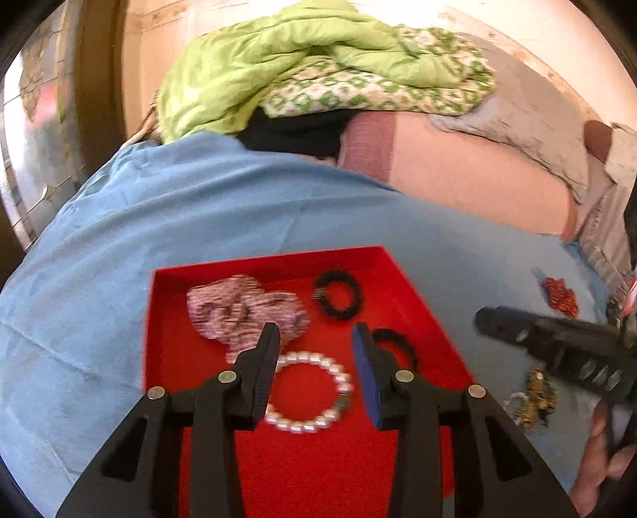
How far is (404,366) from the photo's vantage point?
192 mm

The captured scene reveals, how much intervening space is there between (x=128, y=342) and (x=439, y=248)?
0.408m

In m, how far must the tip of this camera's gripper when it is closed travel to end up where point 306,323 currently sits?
0.063

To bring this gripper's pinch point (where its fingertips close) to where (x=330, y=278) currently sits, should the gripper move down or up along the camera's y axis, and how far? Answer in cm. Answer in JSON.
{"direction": "up", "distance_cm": 2.3}

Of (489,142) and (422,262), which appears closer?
(422,262)

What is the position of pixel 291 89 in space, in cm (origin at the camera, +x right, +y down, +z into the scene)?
(-5.6, -38.5, 43.1)

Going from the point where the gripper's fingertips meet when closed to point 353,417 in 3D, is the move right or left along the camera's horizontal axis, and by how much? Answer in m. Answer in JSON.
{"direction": "right", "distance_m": 0.027}

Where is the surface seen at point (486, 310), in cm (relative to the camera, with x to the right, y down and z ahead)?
(10.4, 2.7, 12.2)

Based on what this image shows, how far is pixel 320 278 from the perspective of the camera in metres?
0.244

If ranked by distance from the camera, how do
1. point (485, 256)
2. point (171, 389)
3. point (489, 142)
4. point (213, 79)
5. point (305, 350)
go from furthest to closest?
point (489, 142), point (213, 79), point (485, 256), point (305, 350), point (171, 389)

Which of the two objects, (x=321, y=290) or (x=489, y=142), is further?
(x=489, y=142)

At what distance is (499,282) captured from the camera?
0.302m

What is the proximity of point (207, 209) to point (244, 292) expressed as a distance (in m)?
0.178

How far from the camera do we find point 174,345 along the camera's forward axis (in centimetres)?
17.0

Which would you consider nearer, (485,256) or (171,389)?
(171,389)

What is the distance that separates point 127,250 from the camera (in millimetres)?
223

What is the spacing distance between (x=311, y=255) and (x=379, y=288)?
84 millimetres

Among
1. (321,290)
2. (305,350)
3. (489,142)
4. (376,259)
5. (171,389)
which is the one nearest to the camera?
(171,389)

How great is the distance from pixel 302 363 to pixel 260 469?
0.091 m

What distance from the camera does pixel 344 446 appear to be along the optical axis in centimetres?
13.8

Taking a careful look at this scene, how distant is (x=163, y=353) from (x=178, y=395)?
0.122 meters

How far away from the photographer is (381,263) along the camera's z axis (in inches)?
10.37

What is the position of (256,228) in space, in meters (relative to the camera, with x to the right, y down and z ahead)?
(-0.077, -0.048, 0.302)

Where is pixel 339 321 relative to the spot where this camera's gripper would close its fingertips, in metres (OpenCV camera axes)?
(0.021, 0.016, 0.090)

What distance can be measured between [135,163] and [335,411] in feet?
1.825

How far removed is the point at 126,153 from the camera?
0.394m

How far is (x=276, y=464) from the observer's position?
123mm
